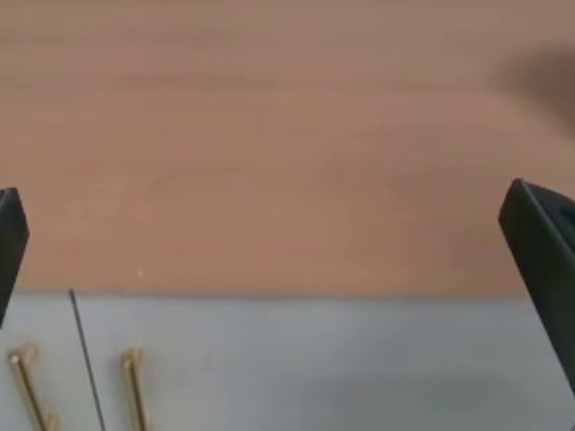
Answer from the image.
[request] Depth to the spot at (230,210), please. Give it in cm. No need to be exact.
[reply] 45 cm
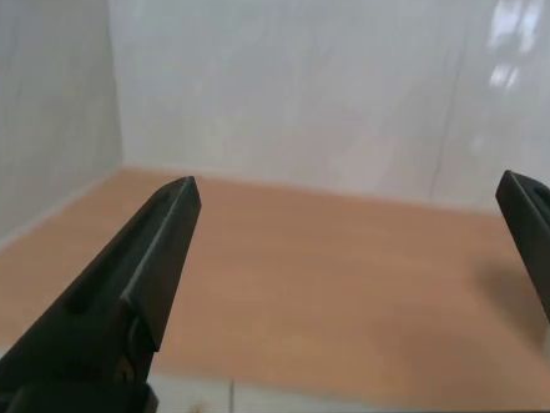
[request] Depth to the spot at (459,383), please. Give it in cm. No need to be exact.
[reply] 47 cm
